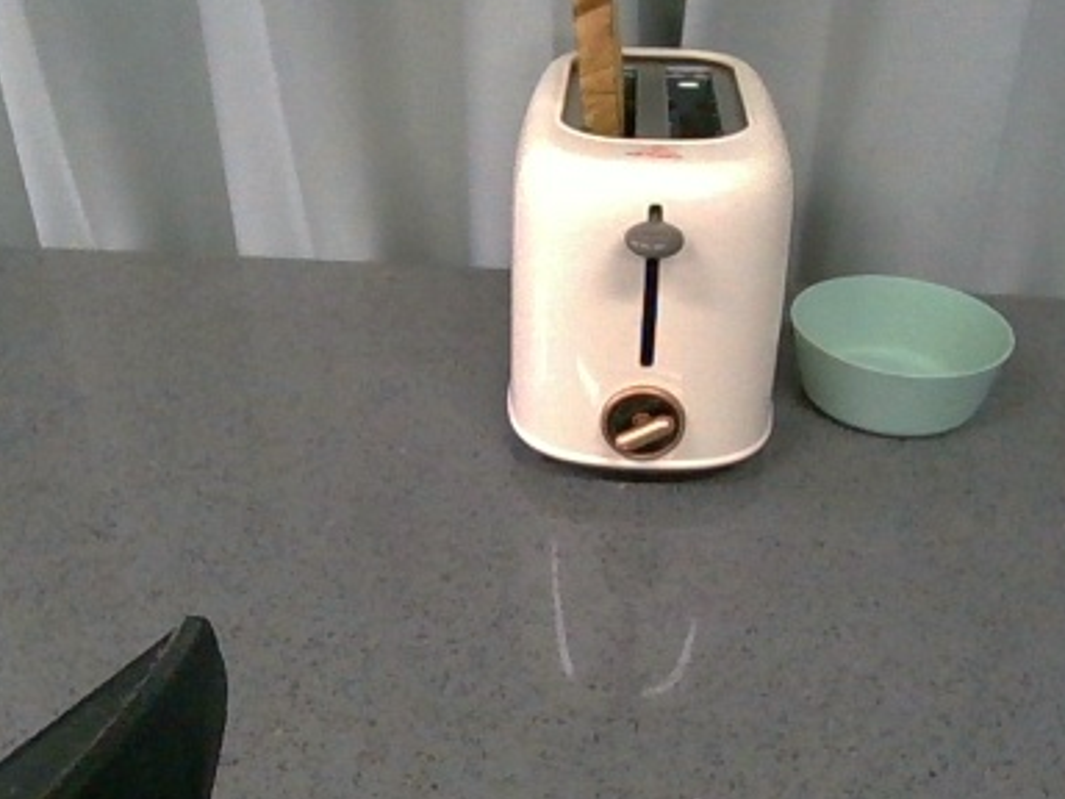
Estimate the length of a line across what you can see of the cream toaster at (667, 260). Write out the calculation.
Physical size ~ 12.4 cm
Edges: (511, 255), (785, 265)
Apparent size = sqrt((785 - 511)**2 + (265 - 255)**2) = 274 px
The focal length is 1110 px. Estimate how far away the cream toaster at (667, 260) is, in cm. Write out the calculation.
Distance from the camera = focal length * physical size / apparent size = 1110 * 12.4 / 274 = 50.2 cm
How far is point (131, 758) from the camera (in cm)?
8.2
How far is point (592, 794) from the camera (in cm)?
39.2
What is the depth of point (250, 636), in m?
0.461
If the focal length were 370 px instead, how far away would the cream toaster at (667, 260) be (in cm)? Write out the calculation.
Distance from the camera = focal length * physical size / apparent size = 370 * 12.4 / 274 = 16.7 cm
